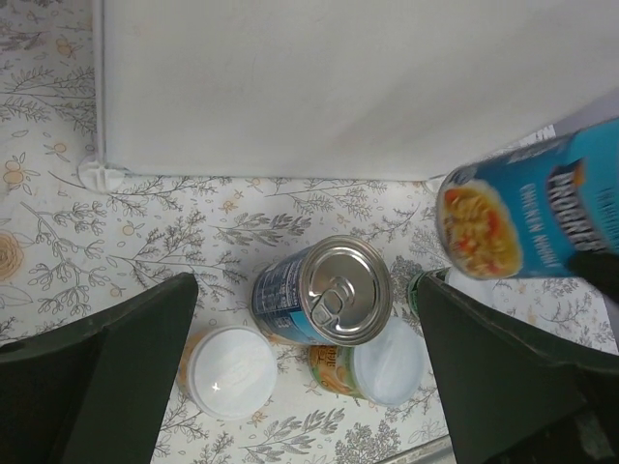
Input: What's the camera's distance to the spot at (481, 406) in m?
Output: 0.09 meters
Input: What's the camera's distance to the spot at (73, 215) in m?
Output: 0.31 meters
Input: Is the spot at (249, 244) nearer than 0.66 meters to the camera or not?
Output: Yes
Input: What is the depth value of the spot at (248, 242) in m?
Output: 0.38 meters
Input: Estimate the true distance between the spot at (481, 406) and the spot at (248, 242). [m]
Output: 0.31 meters
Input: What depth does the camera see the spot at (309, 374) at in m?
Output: 0.38 meters
